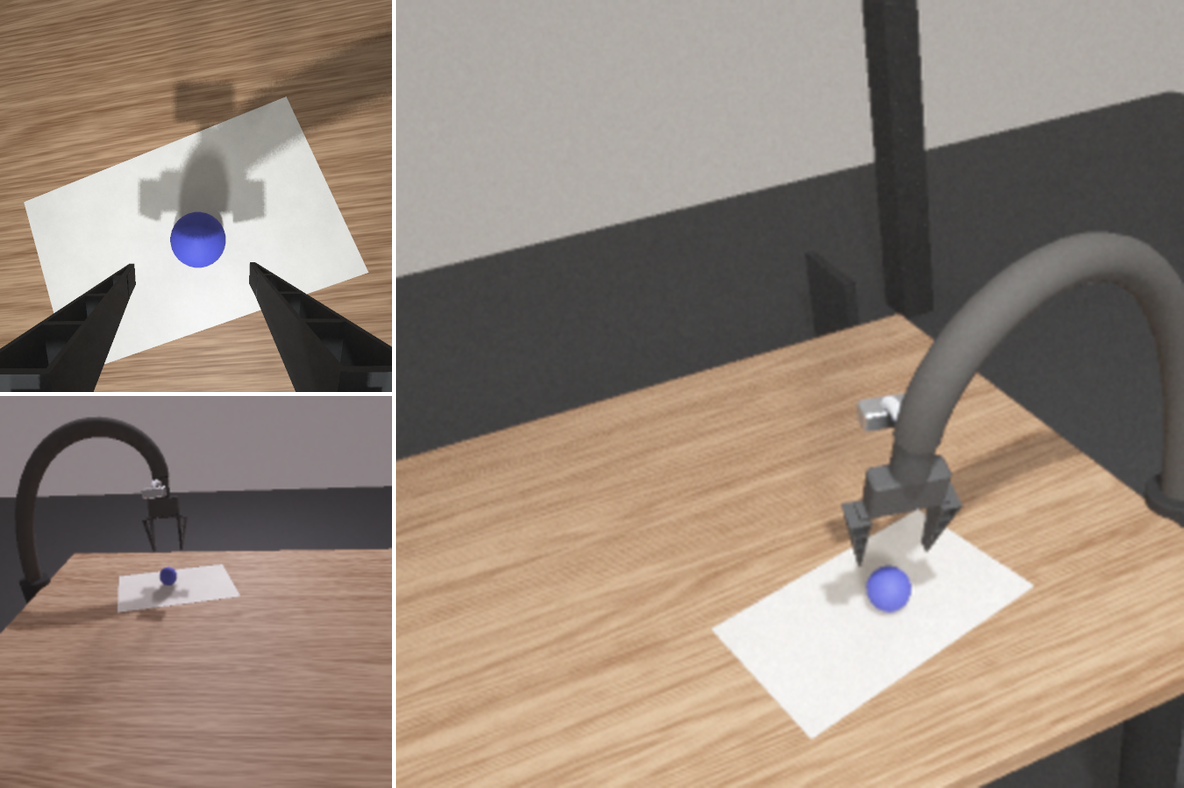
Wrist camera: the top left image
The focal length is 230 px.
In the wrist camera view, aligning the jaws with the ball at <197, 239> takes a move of 5 millimeters to the right and 8 millimeters up.
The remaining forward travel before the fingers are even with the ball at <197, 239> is 50 millimeters.
